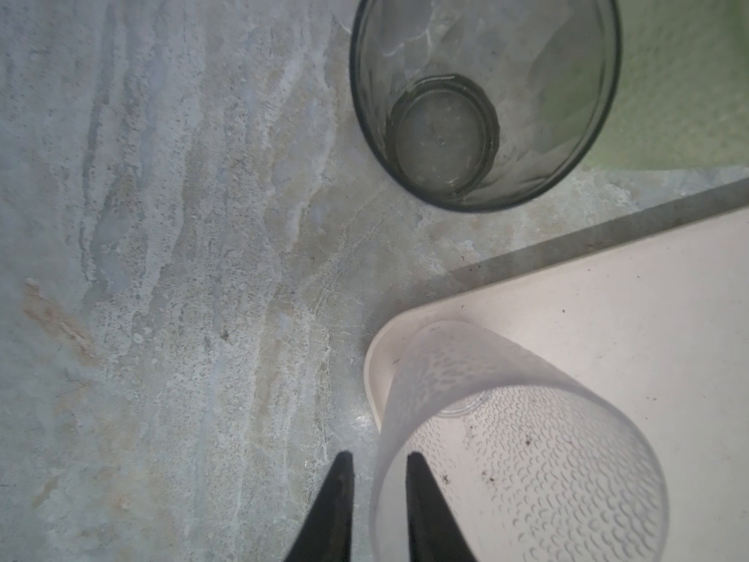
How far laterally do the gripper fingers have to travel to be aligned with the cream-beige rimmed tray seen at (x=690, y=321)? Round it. 17 centimeters right, more or less.
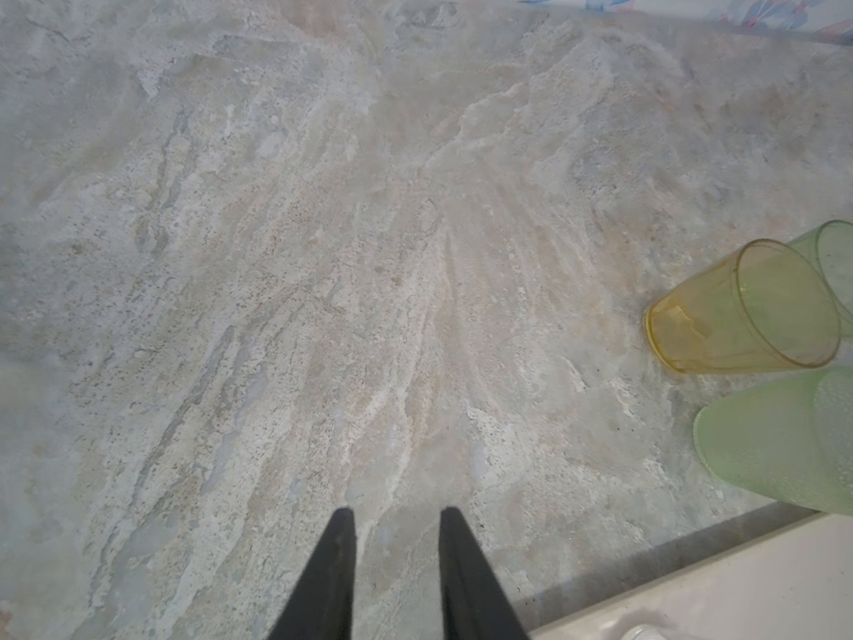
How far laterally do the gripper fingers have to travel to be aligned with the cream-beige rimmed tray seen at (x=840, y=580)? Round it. 30 centimeters right, more or less.
